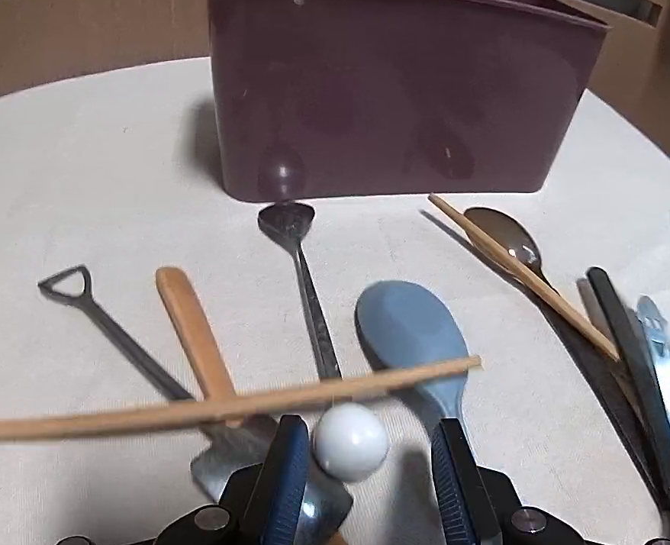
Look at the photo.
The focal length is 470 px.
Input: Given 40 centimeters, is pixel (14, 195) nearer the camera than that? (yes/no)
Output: Yes
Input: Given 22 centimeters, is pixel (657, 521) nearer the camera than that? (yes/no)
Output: Yes
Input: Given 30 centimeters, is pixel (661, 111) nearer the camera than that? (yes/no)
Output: No
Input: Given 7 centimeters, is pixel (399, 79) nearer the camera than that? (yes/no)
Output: No
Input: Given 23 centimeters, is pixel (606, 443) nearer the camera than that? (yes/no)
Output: Yes
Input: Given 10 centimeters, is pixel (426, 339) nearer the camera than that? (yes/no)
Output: No
